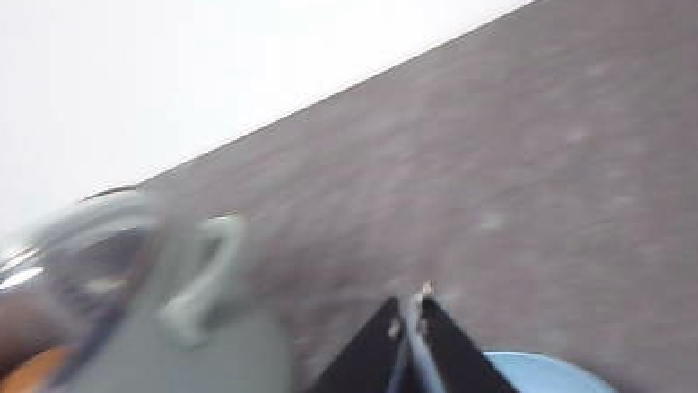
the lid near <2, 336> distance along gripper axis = 30.3 centimetres
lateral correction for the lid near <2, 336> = Left
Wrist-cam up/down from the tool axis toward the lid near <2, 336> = Down
